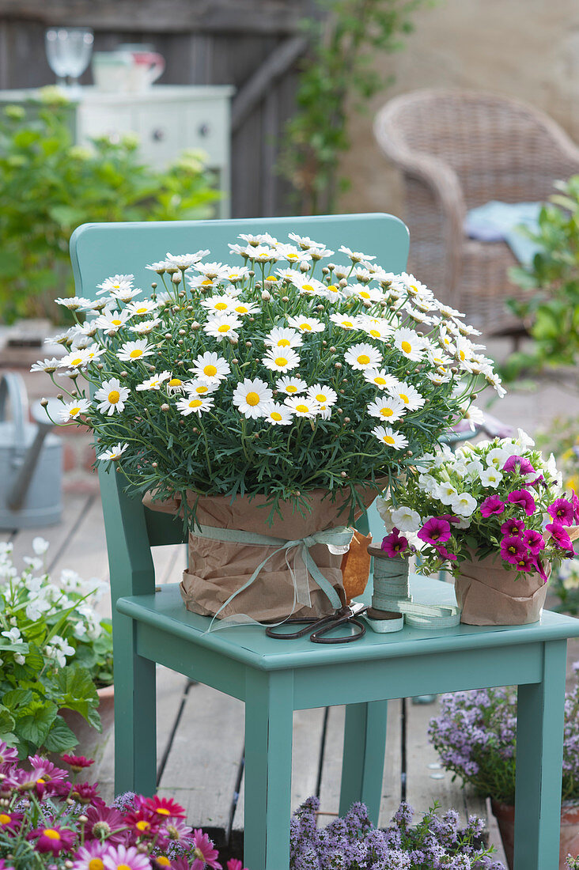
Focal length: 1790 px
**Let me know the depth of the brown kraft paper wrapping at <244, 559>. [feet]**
6.4 feet.

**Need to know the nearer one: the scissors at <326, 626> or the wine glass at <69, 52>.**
The scissors.

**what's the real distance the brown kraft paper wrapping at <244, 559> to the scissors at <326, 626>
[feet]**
0.4 feet.

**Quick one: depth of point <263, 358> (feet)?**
6.1 feet.

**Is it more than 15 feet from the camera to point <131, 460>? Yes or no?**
No.

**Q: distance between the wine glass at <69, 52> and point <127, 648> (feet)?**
10.1 feet.

